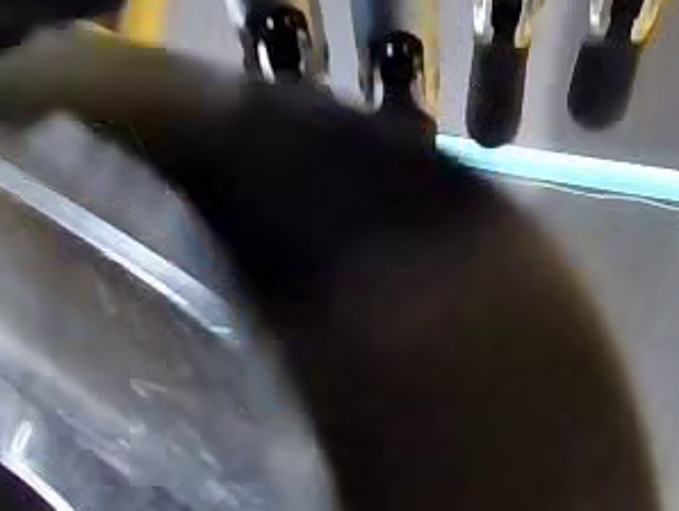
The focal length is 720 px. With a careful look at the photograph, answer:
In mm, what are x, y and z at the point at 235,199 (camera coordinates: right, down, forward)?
(-17, -9, 126)

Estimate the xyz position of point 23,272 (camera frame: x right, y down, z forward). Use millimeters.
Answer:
(-70, 4, 170)

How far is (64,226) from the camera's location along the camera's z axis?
0.494 ft

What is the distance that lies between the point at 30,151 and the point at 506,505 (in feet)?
0.403

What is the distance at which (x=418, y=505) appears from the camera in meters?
0.157

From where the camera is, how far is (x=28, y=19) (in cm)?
7.3

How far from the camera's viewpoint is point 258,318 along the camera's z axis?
0.390ft

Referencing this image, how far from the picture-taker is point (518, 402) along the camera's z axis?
0.165 meters

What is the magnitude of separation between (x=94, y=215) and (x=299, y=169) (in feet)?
0.136

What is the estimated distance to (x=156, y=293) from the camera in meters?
0.137

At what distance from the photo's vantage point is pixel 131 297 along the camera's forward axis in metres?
0.146

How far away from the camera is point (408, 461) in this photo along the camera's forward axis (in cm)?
15.9

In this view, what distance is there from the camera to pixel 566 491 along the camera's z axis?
162 millimetres

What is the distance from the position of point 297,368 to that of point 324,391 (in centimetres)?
1.2

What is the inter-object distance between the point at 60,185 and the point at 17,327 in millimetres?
67

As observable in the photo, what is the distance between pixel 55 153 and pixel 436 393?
9.3 centimetres

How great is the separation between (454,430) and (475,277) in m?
0.035

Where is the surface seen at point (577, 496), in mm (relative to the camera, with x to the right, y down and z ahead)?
(55, 56, 162)
